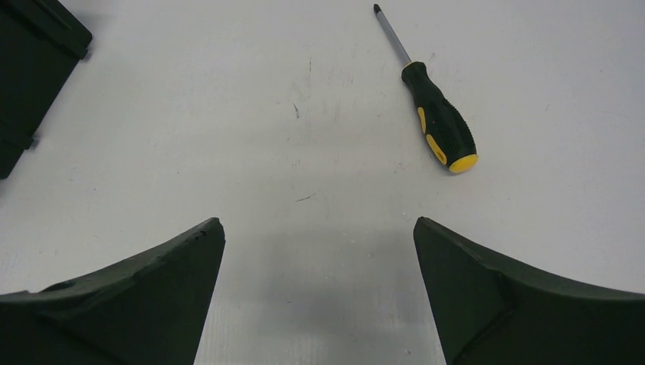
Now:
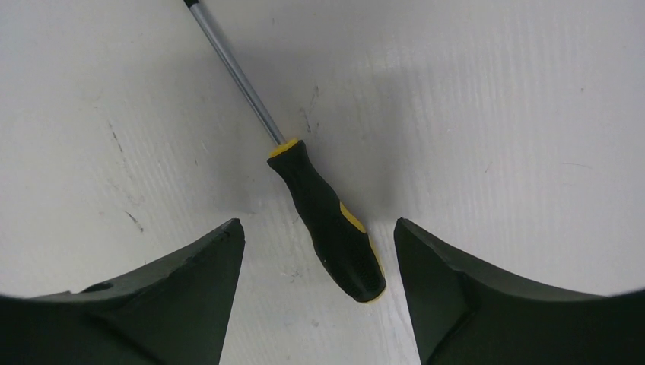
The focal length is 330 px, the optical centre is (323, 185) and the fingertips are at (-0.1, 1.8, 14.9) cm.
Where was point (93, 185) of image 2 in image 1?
[282, 87]
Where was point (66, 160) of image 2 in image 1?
[274, 72]
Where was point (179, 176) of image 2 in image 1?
[338, 87]
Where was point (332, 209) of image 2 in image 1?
[436, 100]
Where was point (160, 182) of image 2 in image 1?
[324, 89]
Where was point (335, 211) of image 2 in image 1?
[438, 101]
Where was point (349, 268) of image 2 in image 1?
[452, 126]
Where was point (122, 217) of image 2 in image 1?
[289, 107]
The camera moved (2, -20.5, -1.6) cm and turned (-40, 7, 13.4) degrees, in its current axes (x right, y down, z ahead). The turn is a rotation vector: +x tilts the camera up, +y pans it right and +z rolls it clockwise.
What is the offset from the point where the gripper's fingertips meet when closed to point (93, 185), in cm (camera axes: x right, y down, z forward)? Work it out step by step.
Same point in image 1: (282, 87)
Lens distortion: small
Without the rotation = (282, 87) rotated by (40, -7, -13.4) degrees = (112, -289)
Parallax in y = -289 - 185 = -474 px
Pixels from centre = -289 - 185 = -474 px
Depth = (focal length · move down - pixels from centre · move ahead) / parallax = (330 · (-20.5) - (-474) · (-1.6)) / (-474) = (-6765 - 758.4) / (-474) = -7523.4 / (-474) = 15.9 cm
Right of the camera = (x - centre x) · depth / focal length = (93 - 323) · 15.9 / 330 = -11.1 cm
Down from the camera = (y - centre y) · depth / focal length = (185 - 185) · 15.9 / 330 = 0.0 cm
From the fingertips = (right, down, depth) - fingertips = (-11.1, 0.0, 15.9) - (-0.1, 1.8, 14.9) = (-11.0, -1.8, 1.0) cm
Between the fingers? no
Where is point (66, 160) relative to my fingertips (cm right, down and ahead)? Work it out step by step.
Same point in image 1: (274, 72)
Lens distortion: small
Without the rotation = (274, 72) rotated by (40, -7, -13.4) degrees = (81, -333)
Parallax in y = -333 - 160 = -493 px
Pixels from centre = -333 - 185 = -518 px
Depth = (focal length · move down - pixels from centre · move ahead) / parallax = (330 · (-20.5) - (-518) · (-1.6)) / (-493) = (-6765 - 828.8) / (-493) = -7593.8 / (-493) = 15.4 cm
Right of the camera ≈ -12.2 cm
Down from the camera ≈ -1.2 cm
From the fingertips = (right, down, depth) - fingertips = (-12.2, -1.2, 15.4) - (-0.1, 1.8, 14.9) = (-12.1, -3.0, 0.5) cm
Between the fingers? no
